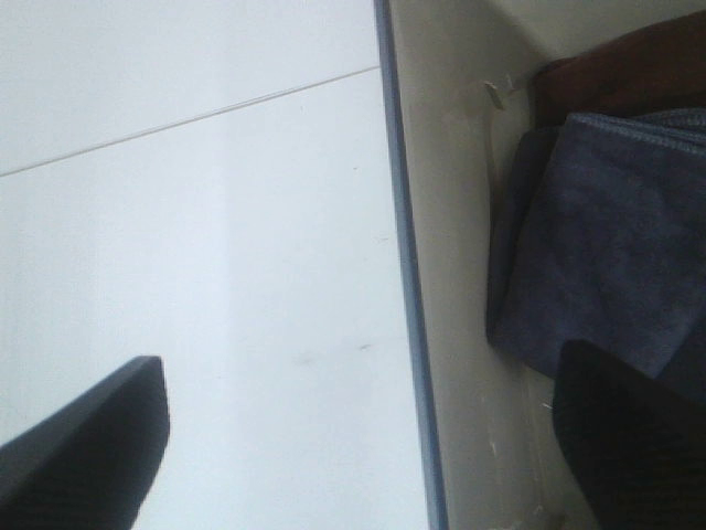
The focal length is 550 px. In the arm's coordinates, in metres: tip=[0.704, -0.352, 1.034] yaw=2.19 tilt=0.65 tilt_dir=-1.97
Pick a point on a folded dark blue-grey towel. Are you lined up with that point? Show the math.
Folded dark blue-grey towel: pixel (596, 244)
Going straight down, the gripper lands at: (450, 370)
Error right in the image ~ 0.067 m
Error up in the image ~ 0.073 m
Image right, in the arm's axes = (cos(yaw), sin(yaw)) = (cos(2.19), sin(2.19)) = (-0.580, 0.814)
Image up, in the arm's axes = (-sin(yaw), cos(yaw)) = (-0.814, -0.580)
Move = error right * image right + error up * image up = 0.067 * (-0.580, 0.814) + 0.073 * (-0.814, -0.580) = (-0.098, 0.012) m
New position = tip + move = (0.704, -0.352) + (-0.098, 0.012) = (0.606, -0.340) m
Length of the move = sqrt((-0.098)**2 + 0.012**2) = 0.099 m
Lined up (within 0.02 m)? 0.099 >= 0.02, so no
